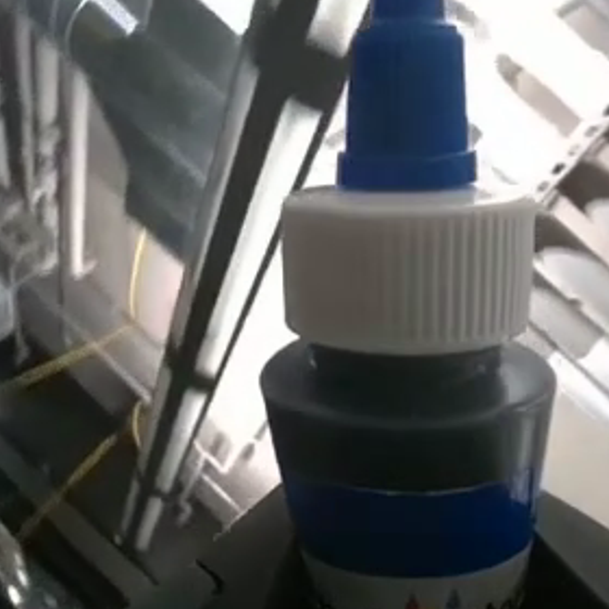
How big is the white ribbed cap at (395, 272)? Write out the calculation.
Physical size ~ 2.6 cm
Edges: (283, 272), (531, 272)
Size in pixels = 531 - 283 = 248 px
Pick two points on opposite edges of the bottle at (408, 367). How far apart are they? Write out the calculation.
Physical size ~ 3.2 cm
Edges: (266, 367), (549, 367)
Size in pixels = 549 - 266 = 283 px
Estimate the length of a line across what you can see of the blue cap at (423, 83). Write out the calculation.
Physical size ~ 1.2 cm
Edges: (351, 83), (464, 83)
Size in pixels = 464 - 351 = 113 px
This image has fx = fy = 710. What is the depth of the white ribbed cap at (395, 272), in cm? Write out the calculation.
Distance = focal length * physical size / size in pixels = 710 * 2.6 / 248 = 7.4 cm
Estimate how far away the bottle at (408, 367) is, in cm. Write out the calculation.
Distance = focal length * physical size / size in pixels = 710 * 3.2 / 283 = 8.0 cm
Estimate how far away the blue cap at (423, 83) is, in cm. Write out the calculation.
Distance = focal length * physical size / size in pixels = 710 * 1.2 / 113 = 7.5 cm
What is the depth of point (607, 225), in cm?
139.5
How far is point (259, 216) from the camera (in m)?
1.527
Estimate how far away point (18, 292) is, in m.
4.761
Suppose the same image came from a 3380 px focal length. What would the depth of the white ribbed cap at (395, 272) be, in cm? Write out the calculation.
Distance = focal length * physical size / size in pixels = 3380 * 2.6 / 248 = 35.4 cm
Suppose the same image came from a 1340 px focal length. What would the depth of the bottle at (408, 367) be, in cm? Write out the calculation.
Distance = focal length * physical size / size in pixels = 1340 * 3.2 / 283 = 15.2 cm
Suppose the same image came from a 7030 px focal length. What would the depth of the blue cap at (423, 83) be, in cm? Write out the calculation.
Distance = focal length * physical size / size in pixels = 7030 * 1.2 / 113 = 74.7 cm
